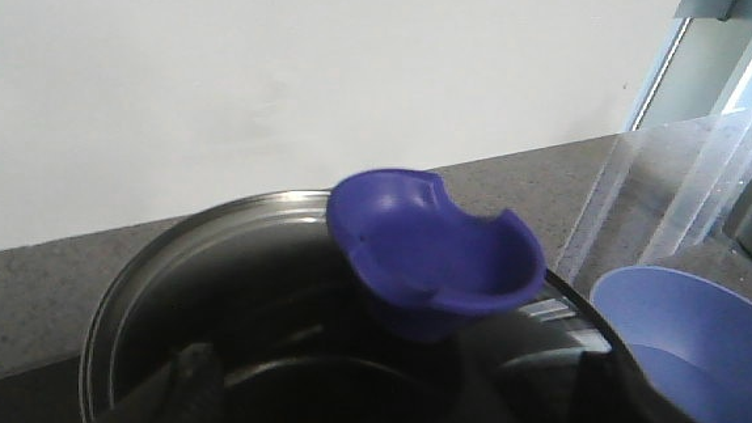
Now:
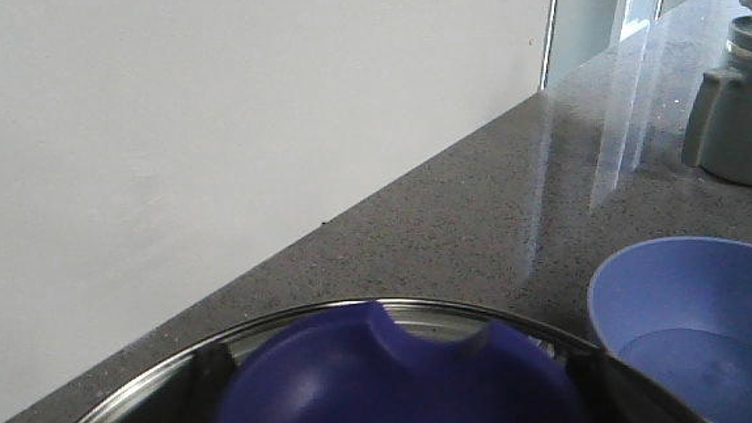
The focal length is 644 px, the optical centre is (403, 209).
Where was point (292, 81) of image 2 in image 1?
[411, 47]
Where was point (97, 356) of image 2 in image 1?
[192, 209]
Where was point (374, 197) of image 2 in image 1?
[443, 169]
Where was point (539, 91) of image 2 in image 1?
[620, 133]
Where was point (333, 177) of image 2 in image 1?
[415, 139]
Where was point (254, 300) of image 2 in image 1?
hidden
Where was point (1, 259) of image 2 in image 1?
[158, 105]
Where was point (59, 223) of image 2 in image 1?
[206, 93]
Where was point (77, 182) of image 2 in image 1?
[229, 67]
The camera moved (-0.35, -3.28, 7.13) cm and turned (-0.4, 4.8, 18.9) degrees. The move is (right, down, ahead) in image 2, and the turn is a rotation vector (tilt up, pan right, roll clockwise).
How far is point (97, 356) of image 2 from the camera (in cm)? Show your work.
Same point in image 1: (192, 209)
Lens distortion: small
Corrected for the turn = (192, 209) rotated by (0.4, -4.8, -18.9) degrees = (143, 284)
Parallax in y = 284 - 356 = -72 px
Pixels from centre = 284 - 209 = 75 px
Depth = (focal length · move down - pixels from centre · move ahead) / parallax = (644 · (-3.28) - 75 · 7.13) / (-72) = (-2112.32 - 534.75) / (-72) = -2647.07 / (-72) = 36.8 cm
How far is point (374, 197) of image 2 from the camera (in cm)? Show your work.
Same point in image 1: (443, 169)
Lens distortion: small
Corrected for the turn = (443, 169) rotated by (0.4, -4.8, -18.9) degrees = (374, 163)
Parallax in y = 163 - 197 = -34 px
Pixels from centre = 163 - 209 = -46 px
Depth = (focal length · move down - pixels from centre · move ahead) / parallax = (644 · (-3.28) - (-46) · 7.13) / (-34) = (-2112.32 - (-327.98)) / (-34) = -1784.34 / (-34) = 52.5 cm
